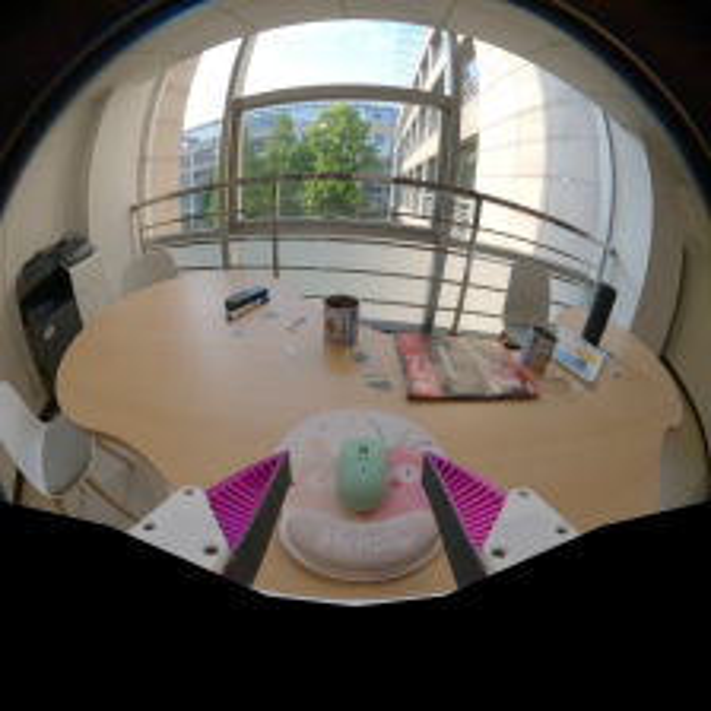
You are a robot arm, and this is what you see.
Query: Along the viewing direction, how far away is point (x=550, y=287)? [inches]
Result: Looks like 54.0 in.
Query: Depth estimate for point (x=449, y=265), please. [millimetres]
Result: It's about 1766 mm away.
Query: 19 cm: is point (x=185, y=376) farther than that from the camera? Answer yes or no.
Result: yes
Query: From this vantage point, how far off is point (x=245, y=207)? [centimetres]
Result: Close to 167.6 cm.
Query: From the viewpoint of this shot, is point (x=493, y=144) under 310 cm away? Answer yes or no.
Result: yes
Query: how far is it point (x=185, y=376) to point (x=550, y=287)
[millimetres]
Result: That's roughly 1842 mm.
